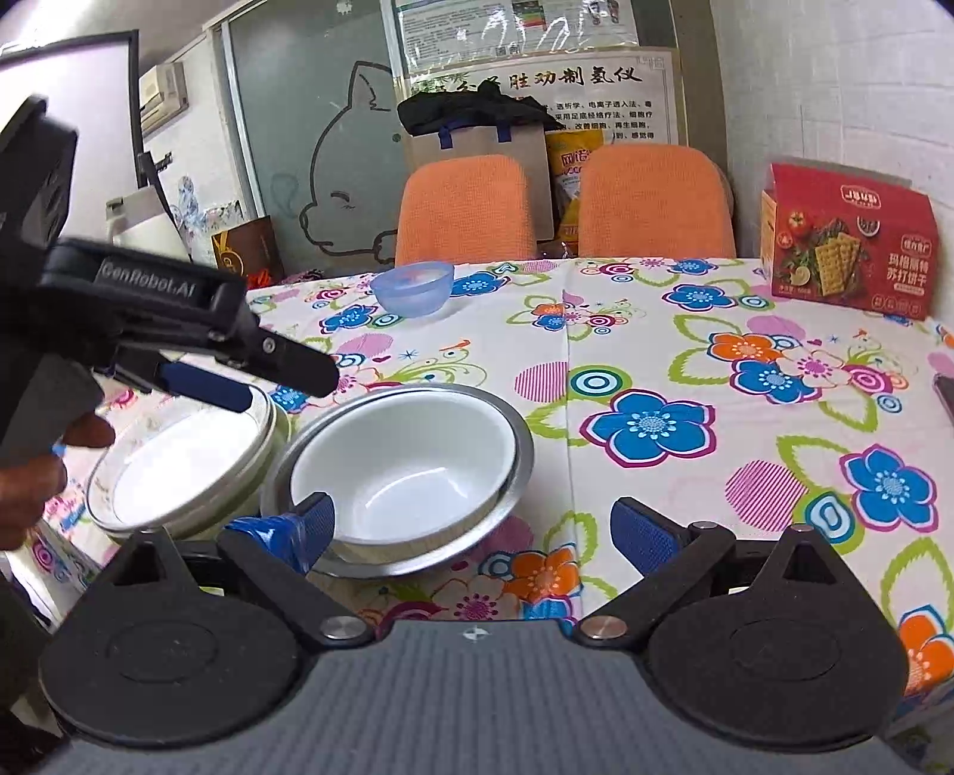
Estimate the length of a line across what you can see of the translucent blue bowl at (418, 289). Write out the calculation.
Real size ≈ 8.6 cm
Edges: (376, 299), (453, 282)
Size in the image = √((453 − 376)² + (299 − 282)²) = 79 px
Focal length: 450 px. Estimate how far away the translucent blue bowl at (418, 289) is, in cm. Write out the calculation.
Depth = focal length × real size ÷ size in the image = 450 × 8.6 ÷ 79 = 49.0 cm
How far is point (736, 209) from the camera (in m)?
1.132
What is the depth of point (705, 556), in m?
0.074
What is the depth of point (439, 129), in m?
1.175
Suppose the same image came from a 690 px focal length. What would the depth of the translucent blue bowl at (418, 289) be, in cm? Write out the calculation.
Depth = focal length × real size ÷ size in the image = 690 × 8.6 ÷ 79 = 75.1 cm
